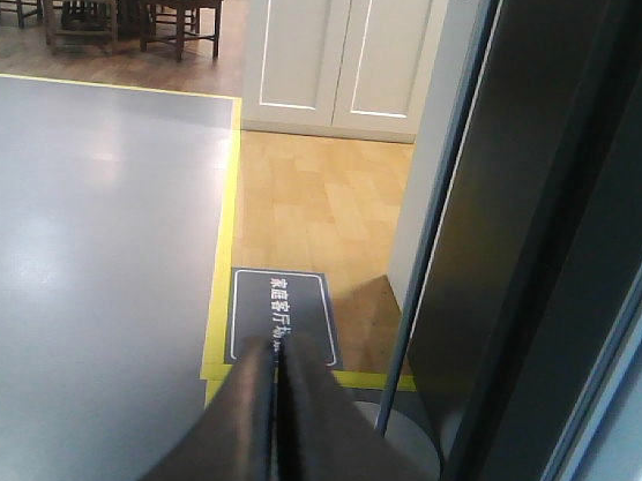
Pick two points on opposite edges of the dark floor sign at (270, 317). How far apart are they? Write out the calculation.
Real size ~ 30.0 cm
Edges: (228, 315), (332, 320)
Size in pixels = sqrt((332 - 228)**2 + (320 - 315)**2) = 104 px
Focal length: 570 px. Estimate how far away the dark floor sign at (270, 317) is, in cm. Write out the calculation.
Depth = focal length * real size / size in pixels = 570 * 30.0 / 104 = 164.4 cm
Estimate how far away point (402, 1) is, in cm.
289.7
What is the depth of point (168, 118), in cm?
307.0
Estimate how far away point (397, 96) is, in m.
3.106
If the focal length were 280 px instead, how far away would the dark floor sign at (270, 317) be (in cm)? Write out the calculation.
Depth = focal length * real size / size in pixels = 280 * 30.0 / 104 = 80.8 cm
